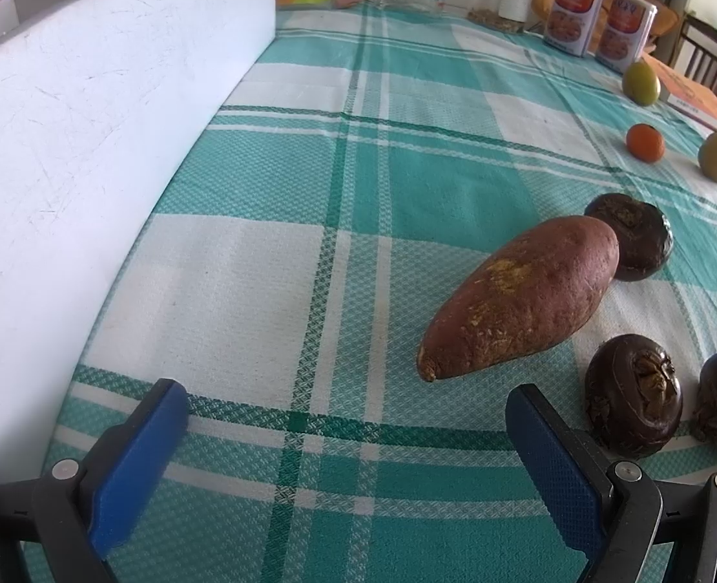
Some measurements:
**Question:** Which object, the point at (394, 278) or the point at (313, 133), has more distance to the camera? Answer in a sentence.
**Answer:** Of the point at (394, 278) and the point at (313, 133), the one farther from the camera is the point at (313, 133).

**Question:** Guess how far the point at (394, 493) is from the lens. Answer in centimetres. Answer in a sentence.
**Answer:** In camera coordinates, the point at (394, 493) has a depth of 10.5cm.

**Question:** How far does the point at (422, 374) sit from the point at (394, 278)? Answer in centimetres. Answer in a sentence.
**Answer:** A straight line from the point at (394, 278) to the point at (422, 374) would be 4.9cm long.

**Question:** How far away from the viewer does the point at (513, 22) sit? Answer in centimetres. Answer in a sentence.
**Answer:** The range from the camera to the point at (513, 22) is 40.3cm.

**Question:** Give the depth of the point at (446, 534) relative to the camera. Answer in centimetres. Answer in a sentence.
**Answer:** The range from the camera to the point at (446, 534) is 9.8cm.

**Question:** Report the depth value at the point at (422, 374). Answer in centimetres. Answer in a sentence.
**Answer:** From the lens, the point at (422, 374) is about 11.2cm away.

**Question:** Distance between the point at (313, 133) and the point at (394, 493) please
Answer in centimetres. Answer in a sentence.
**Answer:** In the real scene, the point at (313, 133) and the point at (394, 493) are separated by 18.1cm, point to point.

